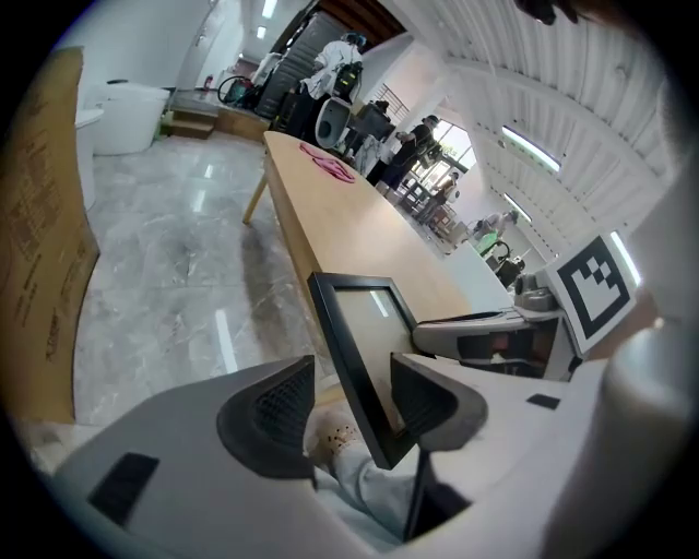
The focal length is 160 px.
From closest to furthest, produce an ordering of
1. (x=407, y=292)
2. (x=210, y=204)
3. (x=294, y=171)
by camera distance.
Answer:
(x=407, y=292), (x=294, y=171), (x=210, y=204)

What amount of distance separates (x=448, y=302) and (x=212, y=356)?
0.627 meters

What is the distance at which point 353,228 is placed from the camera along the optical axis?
268 millimetres

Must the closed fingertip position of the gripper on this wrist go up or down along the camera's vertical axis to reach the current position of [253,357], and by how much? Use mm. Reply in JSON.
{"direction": "down", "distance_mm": 193}

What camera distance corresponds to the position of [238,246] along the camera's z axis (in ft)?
2.014

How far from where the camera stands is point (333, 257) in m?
0.187

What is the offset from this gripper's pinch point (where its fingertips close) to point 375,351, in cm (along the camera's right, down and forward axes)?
(1.0, 0.6, 1.4)

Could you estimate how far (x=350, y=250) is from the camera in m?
0.218

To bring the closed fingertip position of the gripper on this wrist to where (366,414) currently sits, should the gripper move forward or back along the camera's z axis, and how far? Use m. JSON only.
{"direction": "back", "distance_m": 0.026}

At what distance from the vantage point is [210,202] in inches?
25.19

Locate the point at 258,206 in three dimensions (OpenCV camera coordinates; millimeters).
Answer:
(-543, -402, 835)

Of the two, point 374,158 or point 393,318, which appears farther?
point 374,158

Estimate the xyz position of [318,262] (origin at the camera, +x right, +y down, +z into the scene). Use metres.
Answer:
(-0.035, -0.014, 0.166)

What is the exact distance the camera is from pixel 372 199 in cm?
51.2

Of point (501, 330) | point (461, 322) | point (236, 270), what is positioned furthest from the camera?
point (236, 270)

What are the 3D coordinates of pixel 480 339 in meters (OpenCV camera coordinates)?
(0.103, 0.051, 0.109)

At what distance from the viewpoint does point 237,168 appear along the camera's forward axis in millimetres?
958

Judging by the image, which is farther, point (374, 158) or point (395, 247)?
point (374, 158)

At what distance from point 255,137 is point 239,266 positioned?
202.8 cm

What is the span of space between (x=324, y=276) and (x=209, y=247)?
0.675 metres

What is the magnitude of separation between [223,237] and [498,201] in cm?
699.7

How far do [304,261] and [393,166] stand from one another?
2.626m

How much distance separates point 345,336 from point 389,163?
2786 mm

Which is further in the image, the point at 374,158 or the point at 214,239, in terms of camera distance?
the point at 374,158

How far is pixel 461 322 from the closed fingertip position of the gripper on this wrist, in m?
0.097

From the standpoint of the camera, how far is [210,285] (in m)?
0.458

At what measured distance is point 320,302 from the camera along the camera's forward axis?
0.121 m
